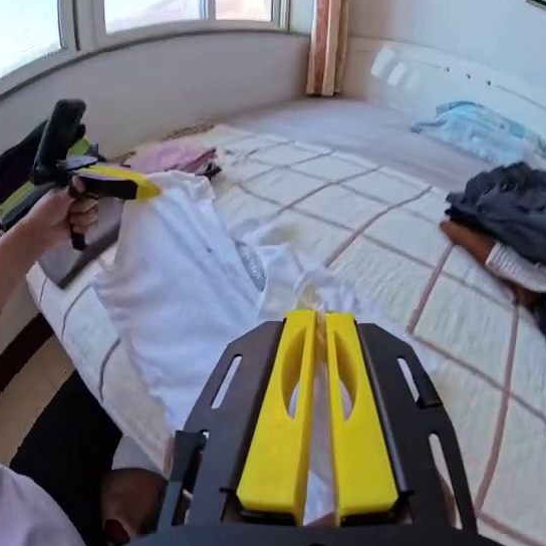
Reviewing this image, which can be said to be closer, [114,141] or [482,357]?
[482,357]

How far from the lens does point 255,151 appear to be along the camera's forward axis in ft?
3.172

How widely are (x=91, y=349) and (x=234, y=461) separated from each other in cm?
46.3

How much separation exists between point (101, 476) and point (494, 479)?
0.681 metres

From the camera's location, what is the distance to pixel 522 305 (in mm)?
413

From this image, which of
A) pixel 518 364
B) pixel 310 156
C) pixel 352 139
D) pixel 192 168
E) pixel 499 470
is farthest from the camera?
pixel 352 139

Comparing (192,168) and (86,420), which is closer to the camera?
(86,420)

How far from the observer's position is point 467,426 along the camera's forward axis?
0.846 feet

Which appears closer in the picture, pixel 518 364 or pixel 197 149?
pixel 518 364

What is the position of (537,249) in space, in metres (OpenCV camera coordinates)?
(0.446, -0.076, 0.353)

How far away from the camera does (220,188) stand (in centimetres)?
74.0

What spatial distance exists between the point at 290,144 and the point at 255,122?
389 millimetres

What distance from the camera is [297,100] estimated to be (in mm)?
1732

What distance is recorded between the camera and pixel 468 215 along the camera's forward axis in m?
0.514

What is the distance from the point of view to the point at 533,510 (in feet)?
0.495

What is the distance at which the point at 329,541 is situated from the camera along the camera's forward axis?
1.37 inches

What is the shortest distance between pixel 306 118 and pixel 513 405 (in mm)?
1453

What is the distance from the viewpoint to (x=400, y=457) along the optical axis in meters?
0.053

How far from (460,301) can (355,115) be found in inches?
54.88

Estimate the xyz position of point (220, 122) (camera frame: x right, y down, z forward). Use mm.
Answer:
(-276, -747, 1336)

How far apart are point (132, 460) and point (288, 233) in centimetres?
64.2

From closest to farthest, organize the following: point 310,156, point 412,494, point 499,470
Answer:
point 412,494
point 499,470
point 310,156

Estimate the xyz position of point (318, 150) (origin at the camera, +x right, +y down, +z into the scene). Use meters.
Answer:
(0.145, -0.442, 0.971)
